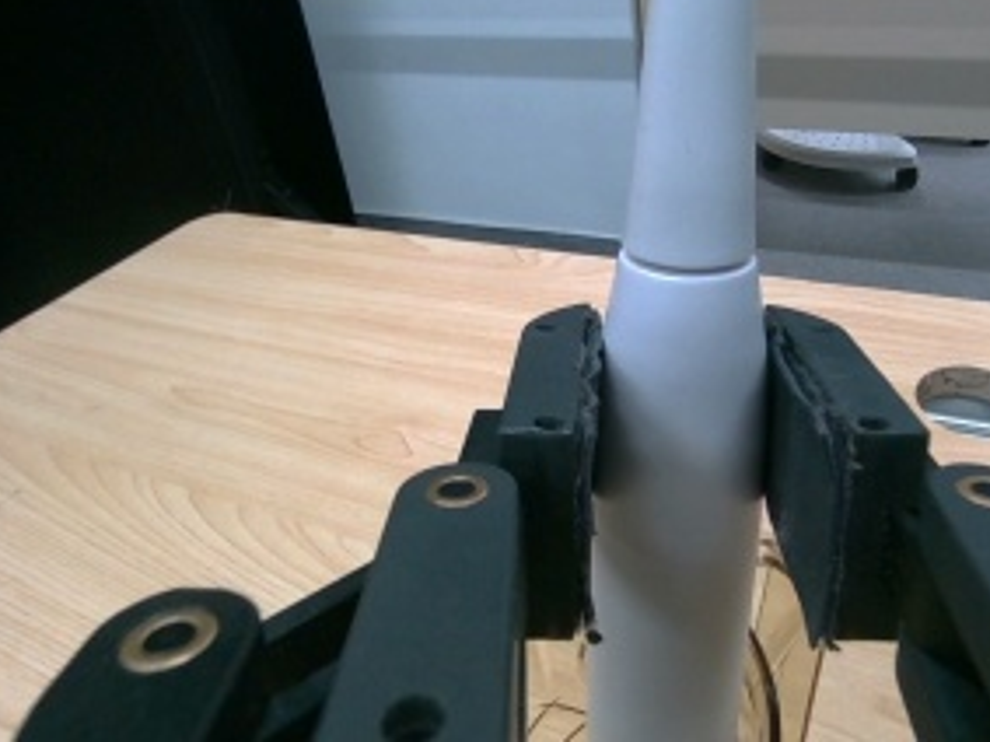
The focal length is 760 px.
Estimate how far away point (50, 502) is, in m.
0.338
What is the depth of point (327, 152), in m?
1.424
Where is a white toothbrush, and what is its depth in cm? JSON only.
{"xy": [683, 337], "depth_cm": 8.8}
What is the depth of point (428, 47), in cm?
143.5
